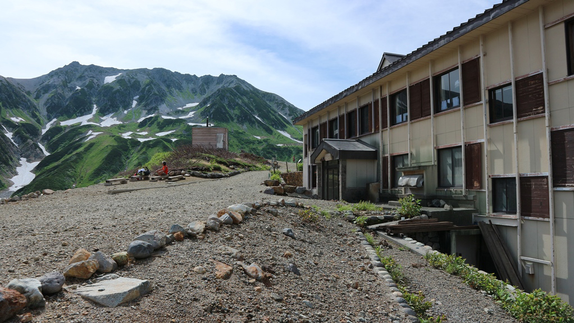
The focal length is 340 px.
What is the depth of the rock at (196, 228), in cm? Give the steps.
Endpoints: (187, 227), (205, 227)
True size ≈ 33.7 cm
Size in the image = 205 - 187 = 18 px
Distance = focal length × true size / size in the image = 340 × 33.7 / 18 = 636.6 cm
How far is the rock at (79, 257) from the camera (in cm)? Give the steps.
Endpoints: (69, 259), (90, 254)
True size ≈ 27.6 cm
Size in the image = √((90 - 69)² + (259 - 254)²) = 22 px
Distance = focal length × true size / size in the image = 340 × 27.6 / 22 = 426.5 cm
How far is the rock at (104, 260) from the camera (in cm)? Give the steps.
Endpoints: (93, 252), (112, 271)
True size ≈ 33.5 cm
Size in the image = √((112 - 93)² + (271 - 252)²) = 27 px
Distance = focal length × true size / size in the image = 340 × 33.5 / 27 = 421.9 cm
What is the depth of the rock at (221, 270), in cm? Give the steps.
Endpoints: (209, 260), (232, 268)
True size ≈ 34.9 cm
Size in the image = √((232 - 209)² + (268 - 260)²) = 24 px
Distance = focal length × true size / size in the image = 340 × 34.9 / 24 = 494.4 cm
